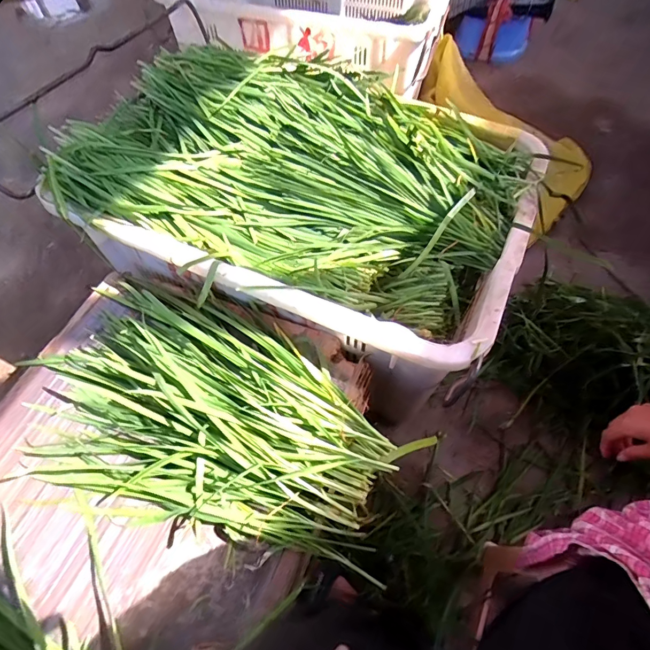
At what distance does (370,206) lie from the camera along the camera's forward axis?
0.602 m

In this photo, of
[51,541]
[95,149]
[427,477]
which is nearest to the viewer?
[51,541]

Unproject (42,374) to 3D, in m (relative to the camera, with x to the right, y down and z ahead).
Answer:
(-0.364, 0.064, 0.550)

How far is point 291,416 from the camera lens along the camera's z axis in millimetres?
462

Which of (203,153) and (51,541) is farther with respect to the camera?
(203,153)

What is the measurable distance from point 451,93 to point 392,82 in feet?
1.601

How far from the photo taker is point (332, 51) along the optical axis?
925 mm

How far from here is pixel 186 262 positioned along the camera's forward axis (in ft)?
1.787

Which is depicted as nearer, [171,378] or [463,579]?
[171,378]

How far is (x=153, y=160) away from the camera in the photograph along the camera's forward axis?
59.4cm

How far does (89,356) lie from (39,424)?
0.095m

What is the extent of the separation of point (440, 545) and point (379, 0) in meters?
1.358

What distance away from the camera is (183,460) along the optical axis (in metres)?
0.469

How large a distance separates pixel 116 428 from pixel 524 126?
112.9 cm

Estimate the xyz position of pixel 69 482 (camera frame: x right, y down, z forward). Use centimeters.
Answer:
(-28.5, 17.7, 47.6)

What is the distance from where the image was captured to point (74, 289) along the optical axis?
39.01 inches

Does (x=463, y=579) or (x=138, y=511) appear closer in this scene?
(x=138, y=511)

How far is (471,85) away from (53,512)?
1253 mm

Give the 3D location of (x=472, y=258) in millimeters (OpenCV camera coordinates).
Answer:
(209, -93, 582)

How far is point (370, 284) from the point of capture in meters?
0.591

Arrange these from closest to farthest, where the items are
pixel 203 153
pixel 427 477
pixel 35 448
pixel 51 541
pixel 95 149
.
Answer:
pixel 51 541 → pixel 35 448 → pixel 95 149 → pixel 203 153 → pixel 427 477

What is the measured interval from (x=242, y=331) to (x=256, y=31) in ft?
2.622

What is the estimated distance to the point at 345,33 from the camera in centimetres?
90.0
